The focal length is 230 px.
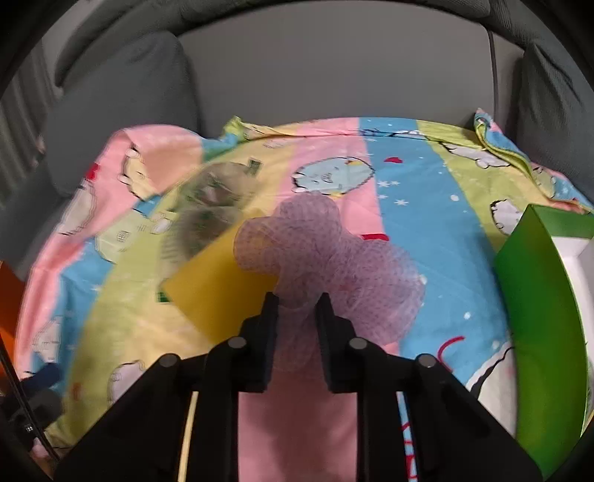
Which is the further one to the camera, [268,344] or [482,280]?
[482,280]

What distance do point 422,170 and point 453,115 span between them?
26.6cm

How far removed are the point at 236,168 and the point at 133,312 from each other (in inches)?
7.48

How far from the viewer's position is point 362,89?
38.0 cm

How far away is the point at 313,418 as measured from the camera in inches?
4.42

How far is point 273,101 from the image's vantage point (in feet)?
1.414

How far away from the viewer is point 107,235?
289 mm

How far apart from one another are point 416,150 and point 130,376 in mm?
468

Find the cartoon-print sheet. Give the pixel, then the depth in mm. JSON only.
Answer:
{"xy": [420, 193], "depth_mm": 236}

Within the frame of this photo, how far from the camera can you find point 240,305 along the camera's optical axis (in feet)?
0.434

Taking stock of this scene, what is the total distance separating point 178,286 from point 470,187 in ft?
1.098

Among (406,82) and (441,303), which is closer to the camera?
(441,303)

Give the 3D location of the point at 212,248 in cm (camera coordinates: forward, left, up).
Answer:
(14.4, 5.7, -0.4)

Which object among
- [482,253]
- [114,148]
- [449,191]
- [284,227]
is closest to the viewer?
[284,227]

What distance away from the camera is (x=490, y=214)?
195 mm

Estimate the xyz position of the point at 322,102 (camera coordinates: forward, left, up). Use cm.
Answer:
(41.7, -5.2, 29.4)

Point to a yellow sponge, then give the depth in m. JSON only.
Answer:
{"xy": [219, 286], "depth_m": 0.135}

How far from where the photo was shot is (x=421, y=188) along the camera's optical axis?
24.1 cm

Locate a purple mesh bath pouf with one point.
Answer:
[327,256]

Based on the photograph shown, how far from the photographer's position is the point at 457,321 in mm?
134
